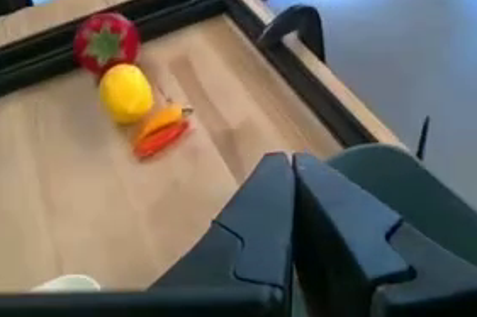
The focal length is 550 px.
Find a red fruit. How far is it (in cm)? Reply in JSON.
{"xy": [106, 38], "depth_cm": 57.3}
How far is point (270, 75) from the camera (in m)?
0.571
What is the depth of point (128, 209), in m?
0.463
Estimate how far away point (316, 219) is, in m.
0.081
